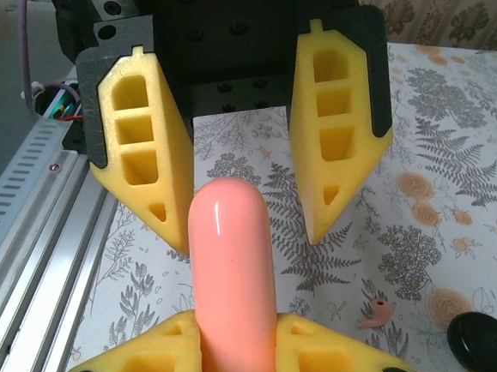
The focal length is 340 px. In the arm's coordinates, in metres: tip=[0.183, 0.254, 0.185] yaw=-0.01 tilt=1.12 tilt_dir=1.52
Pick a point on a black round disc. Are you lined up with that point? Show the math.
Black round disc: at (475, 335)
Where the gripper would land, going straight down: (237, 332)
Error right in the picture ~ 0.198 m
Error up in the picture ~ 0.049 m
Picture right, in the arm's axes = (cos(yaw), sin(yaw)) = (cos(-0.01), sin(-0.01)) = (1.000, -0.010)
Picture up, in the arm's axes = (-sin(yaw), cos(yaw)) = (0.010, 1.000)
Move = error right * picture right + error up * picture up = 0.198 * (1.000, -0.010) + 0.049 * (0.010, 1.000) = (0.198, 0.047) m
Target = tip + move = (0.183, 0.254) + (0.198, 0.047) = (0.381, 0.301) m
Distance to move = sqrt(0.198**2 + 0.047**2) = 0.204 m
Lined up (within 0.02 m)? 0.204 >= 0.02, so no
